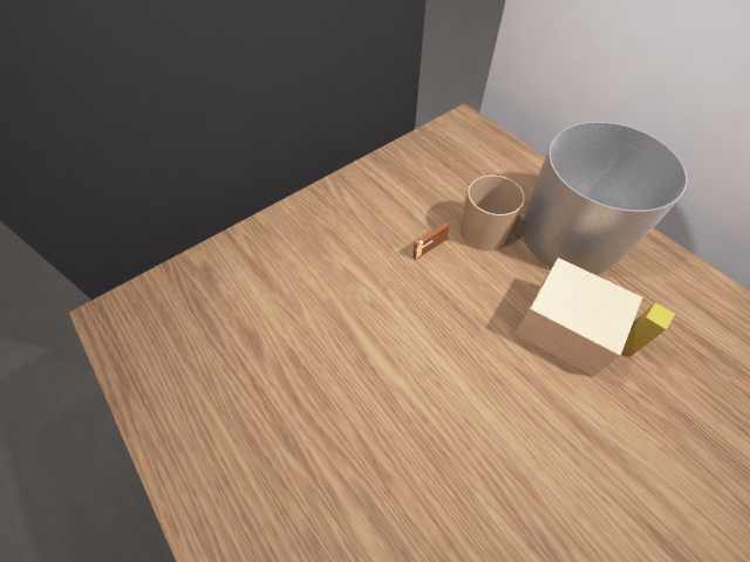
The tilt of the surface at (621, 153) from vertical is 1 degree.
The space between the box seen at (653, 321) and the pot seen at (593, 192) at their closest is 11.6 cm.
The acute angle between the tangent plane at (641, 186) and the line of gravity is 2 degrees.
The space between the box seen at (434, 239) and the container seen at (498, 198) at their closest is 3.3 cm.
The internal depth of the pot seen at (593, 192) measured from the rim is 19.5 cm.
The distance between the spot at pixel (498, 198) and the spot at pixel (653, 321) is 36.3 cm.
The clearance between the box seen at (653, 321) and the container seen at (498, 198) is 26.8 cm.
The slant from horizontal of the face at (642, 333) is 90 degrees.
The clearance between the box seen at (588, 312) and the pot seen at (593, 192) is 4.4 cm.
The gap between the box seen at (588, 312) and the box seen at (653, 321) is 1.0 cm.
